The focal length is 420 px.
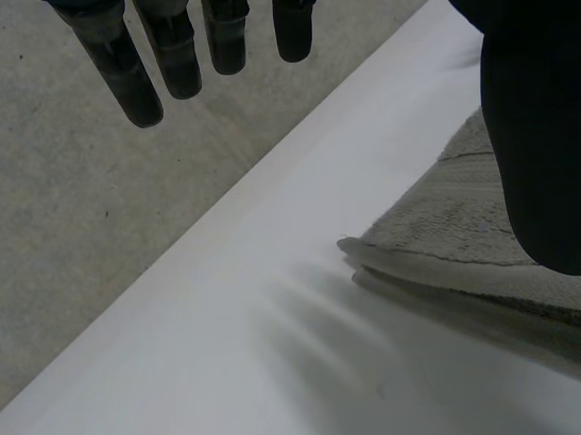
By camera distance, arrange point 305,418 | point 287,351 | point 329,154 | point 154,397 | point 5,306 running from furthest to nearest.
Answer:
point 5,306 → point 329,154 → point 154,397 → point 287,351 → point 305,418

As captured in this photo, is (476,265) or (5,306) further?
(5,306)

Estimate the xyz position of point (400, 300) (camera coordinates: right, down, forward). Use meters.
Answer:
(0.060, 0.045, 0.225)

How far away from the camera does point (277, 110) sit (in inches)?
27.74

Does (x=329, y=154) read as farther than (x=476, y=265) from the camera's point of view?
Yes

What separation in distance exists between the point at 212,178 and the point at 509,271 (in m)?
0.550

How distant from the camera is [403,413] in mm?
174

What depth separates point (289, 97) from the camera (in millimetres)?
710

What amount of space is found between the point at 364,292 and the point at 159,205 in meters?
0.468

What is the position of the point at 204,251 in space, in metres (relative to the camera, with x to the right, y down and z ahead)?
(-0.105, 0.042, 0.517)

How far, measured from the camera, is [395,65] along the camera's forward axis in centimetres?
58.7

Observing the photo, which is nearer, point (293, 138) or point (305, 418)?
point (305, 418)

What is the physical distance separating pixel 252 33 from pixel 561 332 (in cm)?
64.3

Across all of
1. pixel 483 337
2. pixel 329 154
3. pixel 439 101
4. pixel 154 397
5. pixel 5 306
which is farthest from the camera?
pixel 5 306

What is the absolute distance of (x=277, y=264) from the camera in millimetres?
352

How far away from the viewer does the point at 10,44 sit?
1.788 ft

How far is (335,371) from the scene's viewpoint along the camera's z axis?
8.55 inches

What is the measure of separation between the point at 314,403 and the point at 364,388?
0.097 feet

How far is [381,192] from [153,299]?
318 mm

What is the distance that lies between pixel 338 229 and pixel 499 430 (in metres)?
0.202

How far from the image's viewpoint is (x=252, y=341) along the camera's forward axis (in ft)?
0.952

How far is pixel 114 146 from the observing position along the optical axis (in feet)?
2.000

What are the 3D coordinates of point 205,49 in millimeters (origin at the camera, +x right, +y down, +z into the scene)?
(-130, -258, 641)
